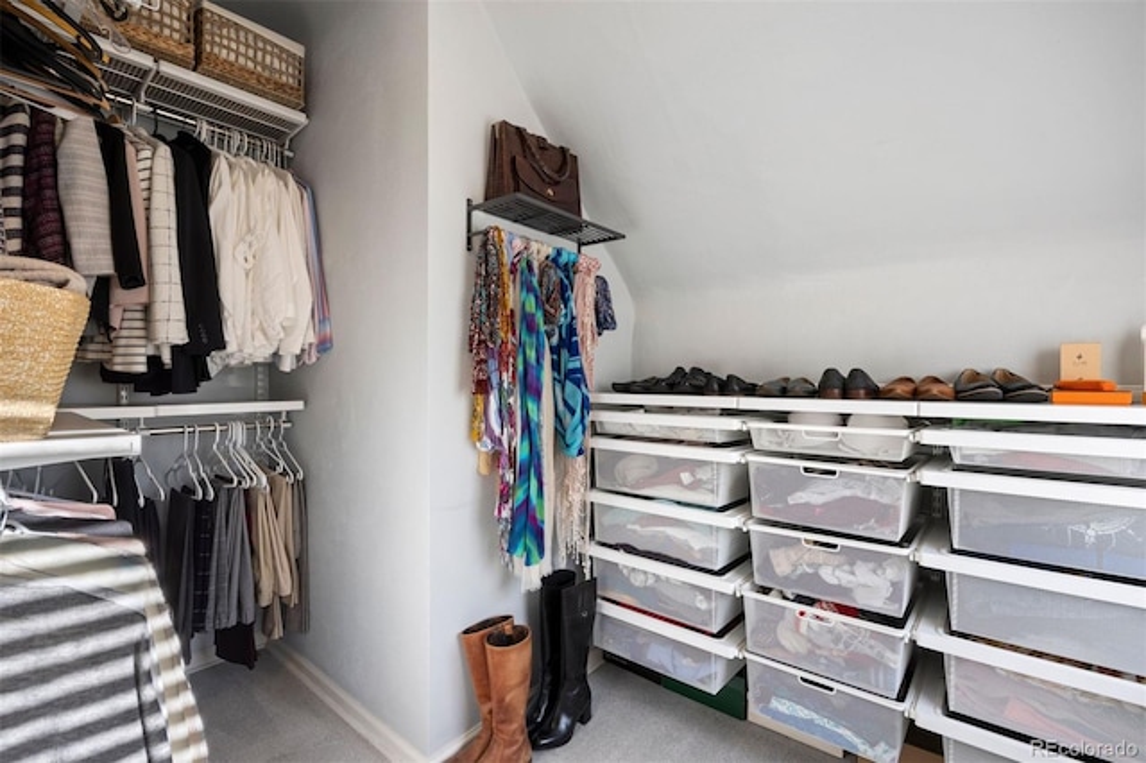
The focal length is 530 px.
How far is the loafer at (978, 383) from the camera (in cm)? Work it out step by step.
Opposite edges: (954, 391), (1002, 392)
Real size: about 12.6 cm
Size in the image = sqrt((1002 - 954)^2 + (392 - 391)^2) = 48 px
Distance from the camera = focal length * real size / size in the image = 530 * 12.6 / 48 = 139.1 cm
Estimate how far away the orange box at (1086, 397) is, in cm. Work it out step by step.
Opposite edges: (1050, 397), (1132, 398)
Real size: about 19.0 cm
Size in the image = sqrt((1132 - 1050)^2 + (398 - 397)^2) = 82 px
Distance from the camera = focal length * real size / size in the image = 530 * 19.0 / 82 = 122.8 cm
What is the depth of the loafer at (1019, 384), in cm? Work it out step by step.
Opposite edges: (990, 374), (1048, 400)
Real size: about 16.3 cm
Size in the image = sqrt((1048 - 990)^2 + (400 - 374)^2) = 64 px
Distance from the camera = focal length * real size / size in the image = 530 * 16.3 / 64 = 135.0 cm
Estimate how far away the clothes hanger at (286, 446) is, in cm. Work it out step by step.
Opposite edges: (279, 418), (299, 480)
Real size: about 26.4 cm
Size in the image = sqrt((299 - 279)^2 + (480 - 418)^2) = 65 px
Distance from the camera = focal length * real size / size in the image = 530 * 26.4 / 65 = 215.3 cm
